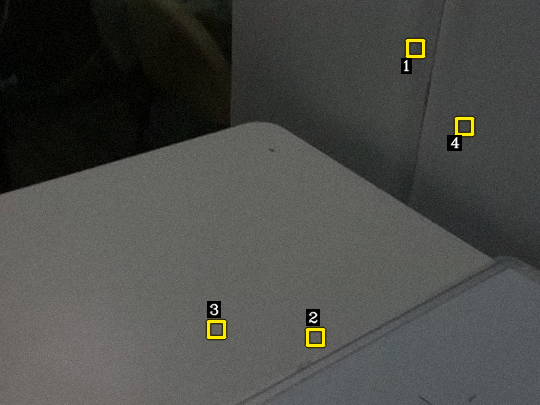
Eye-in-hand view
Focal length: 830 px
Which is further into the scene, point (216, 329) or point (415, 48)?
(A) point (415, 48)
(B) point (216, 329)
A
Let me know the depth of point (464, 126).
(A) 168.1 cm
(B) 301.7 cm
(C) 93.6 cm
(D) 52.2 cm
C
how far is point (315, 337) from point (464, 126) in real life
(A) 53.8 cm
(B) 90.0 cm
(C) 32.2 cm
C
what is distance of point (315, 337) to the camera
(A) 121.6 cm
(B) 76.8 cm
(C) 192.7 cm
B
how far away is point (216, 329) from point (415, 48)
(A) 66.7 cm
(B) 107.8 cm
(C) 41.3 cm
C
